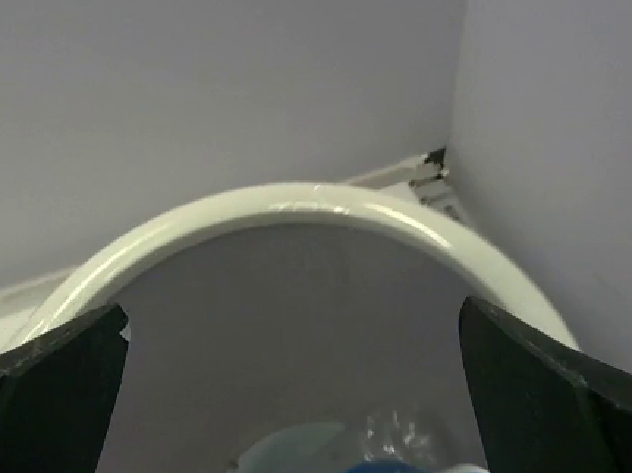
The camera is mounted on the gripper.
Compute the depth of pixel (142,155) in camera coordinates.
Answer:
0.539 m.
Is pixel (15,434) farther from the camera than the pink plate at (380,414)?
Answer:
Not visible.
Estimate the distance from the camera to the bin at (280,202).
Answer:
0.297 m.
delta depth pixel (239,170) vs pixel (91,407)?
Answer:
0.470 m.
